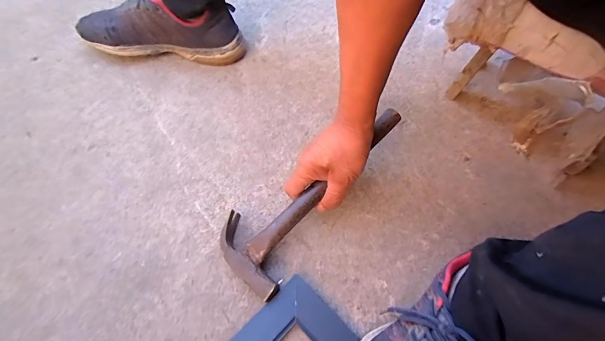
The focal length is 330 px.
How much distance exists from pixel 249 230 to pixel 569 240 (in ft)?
1.155

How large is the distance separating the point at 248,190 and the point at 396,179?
228mm

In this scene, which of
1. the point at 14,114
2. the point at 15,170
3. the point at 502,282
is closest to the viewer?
the point at 502,282

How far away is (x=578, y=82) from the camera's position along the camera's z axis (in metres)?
0.423

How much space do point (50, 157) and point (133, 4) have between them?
0.903 ft

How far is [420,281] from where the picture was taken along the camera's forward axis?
1.441 ft

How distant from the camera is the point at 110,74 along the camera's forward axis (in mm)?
580

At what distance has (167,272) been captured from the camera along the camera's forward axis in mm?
429

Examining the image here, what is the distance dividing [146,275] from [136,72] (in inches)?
14.09

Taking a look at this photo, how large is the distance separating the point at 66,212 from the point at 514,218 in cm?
64.3

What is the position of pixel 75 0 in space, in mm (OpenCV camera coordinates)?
(-459, -343, 668)

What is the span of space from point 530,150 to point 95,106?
72.3 cm

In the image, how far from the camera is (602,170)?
1.656ft

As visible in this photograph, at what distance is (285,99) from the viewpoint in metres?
0.572

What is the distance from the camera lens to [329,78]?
23.70 inches

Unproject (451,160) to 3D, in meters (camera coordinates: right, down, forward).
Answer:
(0.241, -0.016, 0.536)

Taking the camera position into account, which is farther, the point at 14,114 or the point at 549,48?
the point at 14,114

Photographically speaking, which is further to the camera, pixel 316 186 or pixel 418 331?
pixel 316 186

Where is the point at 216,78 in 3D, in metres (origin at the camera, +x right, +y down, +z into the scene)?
(-0.154, -0.163, 0.587)

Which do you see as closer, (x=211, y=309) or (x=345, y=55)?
(x=345, y=55)

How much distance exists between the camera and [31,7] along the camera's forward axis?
25.09 inches

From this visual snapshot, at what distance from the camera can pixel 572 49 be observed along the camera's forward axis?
40.6 centimetres

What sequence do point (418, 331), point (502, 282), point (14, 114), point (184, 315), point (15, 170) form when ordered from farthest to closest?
point (14, 114) → point (15, 170) → point (184, 315) → point (418, 331) → point (502, 282)
